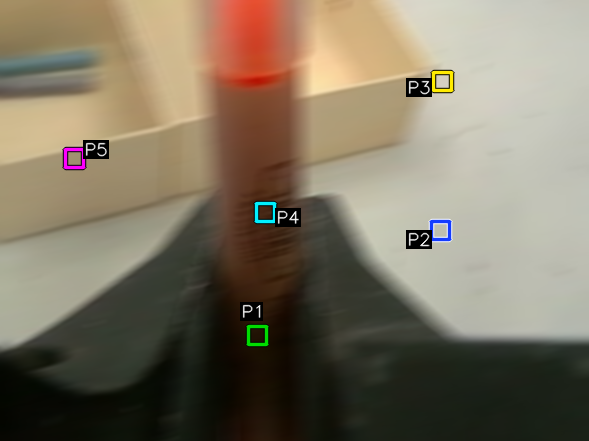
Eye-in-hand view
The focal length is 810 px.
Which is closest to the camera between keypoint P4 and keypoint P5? Keypoint P4 sits closer.
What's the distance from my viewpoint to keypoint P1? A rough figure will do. That's 108 mm.
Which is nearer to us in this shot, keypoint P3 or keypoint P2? Closer: keypoint P2
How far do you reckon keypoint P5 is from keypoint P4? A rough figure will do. Roughly 352 mm.
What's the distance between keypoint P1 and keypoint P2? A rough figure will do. Estimated: 418 mm.
